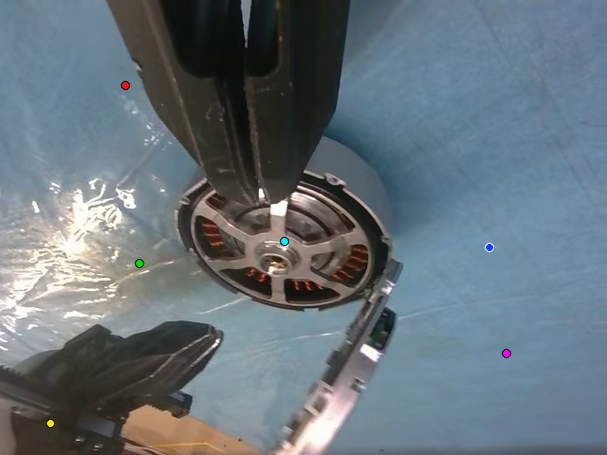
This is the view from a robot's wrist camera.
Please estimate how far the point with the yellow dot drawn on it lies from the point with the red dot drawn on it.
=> The distance is about 0.154 metres.
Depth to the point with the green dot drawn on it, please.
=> 0.265 metres, roughly.
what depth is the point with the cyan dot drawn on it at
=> 0.154 metres from the camera.
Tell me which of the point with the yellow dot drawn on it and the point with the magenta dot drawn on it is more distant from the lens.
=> The point with the magenta dot drawn on it is further away.
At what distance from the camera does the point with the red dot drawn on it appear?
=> Depth: 0.163 metres.
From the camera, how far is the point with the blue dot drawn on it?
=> That's 0.185 metres.
